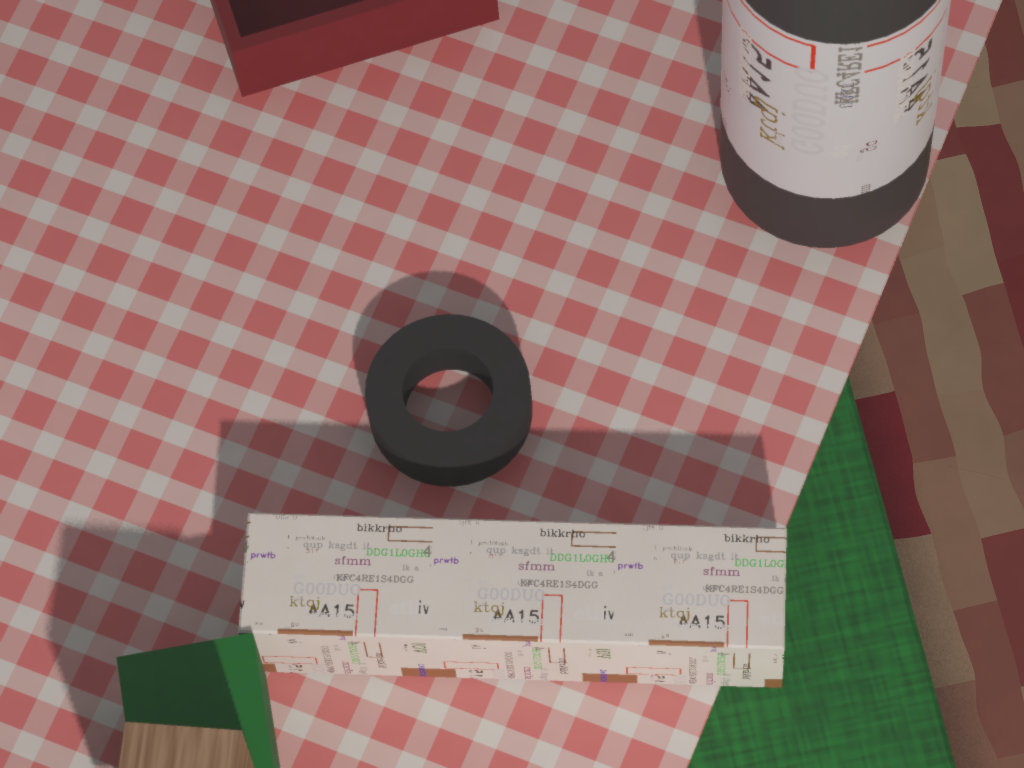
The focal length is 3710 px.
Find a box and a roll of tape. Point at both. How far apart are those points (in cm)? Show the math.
Box: at (516, 599), depth ≈ 124.2 cm
Roll of tape: at (442, 353), depth ≈ 130.8 cm
Gap in the image plane ≈ 8.7 cm
Depth gap = 130.8 - 124.2 = 6.6 cm
Total distance = √(gap in the image plane² + depth gap²) = √(8.7² + 6.6²) = 10.9 cm
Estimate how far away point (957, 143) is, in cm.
232.3
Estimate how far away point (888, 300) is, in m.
2.28
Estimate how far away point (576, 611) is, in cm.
124.0
